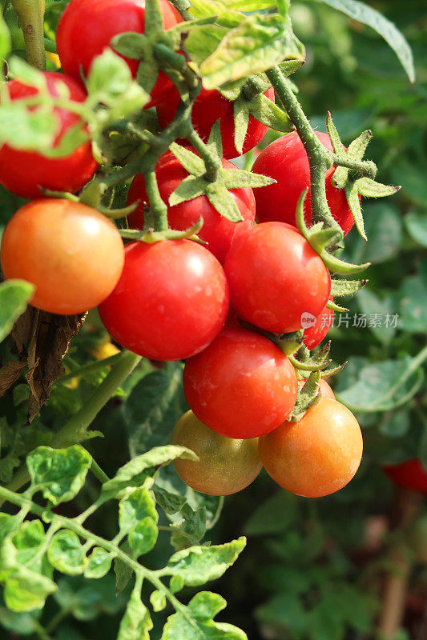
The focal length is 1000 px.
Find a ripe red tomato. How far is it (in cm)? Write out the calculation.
Position in the image: (167, 299)
Edge pixels: (117, 341), (215, 258)
Apparent span = √((215 - 117)² + (341 - 258)²) = 128 px
Real span ≈ 2.9 cm
Distance = focal length · real span / apparent span = 1000 · 2.9 / 128 = 22.7 cm
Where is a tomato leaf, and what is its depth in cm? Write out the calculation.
Position in the image: (251, 50)
Edge pixels: (202, 75), (291, 28)
Apparent span = √((291 - 202)² + (75 - 28)²) = 101 px
Real span ≈ 2.2 cm
Distance = focal length · real span / apparent span = 1000 · 2.2 / 101 = 21.8 cm
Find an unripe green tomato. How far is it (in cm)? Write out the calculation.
Position in the image: (215, 458)
Edge pixels: (172, 433), (252, 480)
Apparent span = √((252 - 172)² + (480 - 433)²) = 93 px
Real span ≈ 2.5 cm
Distance = focal length · real span / apparent span = 1000 · 2.5 / 93 = 26.9 cm
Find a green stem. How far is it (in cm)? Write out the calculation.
Position in the image: (310, 147)
Edge pixels: (276, 67), (334, 227)
Apparent span = √((334 - 276)² + (227 - 67)²) = 170 px
Real span ≈ 4.3 cm
Distance = focal length · real span / apparent span = 1000 · 4.3 / 170 = 25.3 cm
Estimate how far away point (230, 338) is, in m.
0.246
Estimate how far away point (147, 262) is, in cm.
22.8
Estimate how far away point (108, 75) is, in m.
0.197
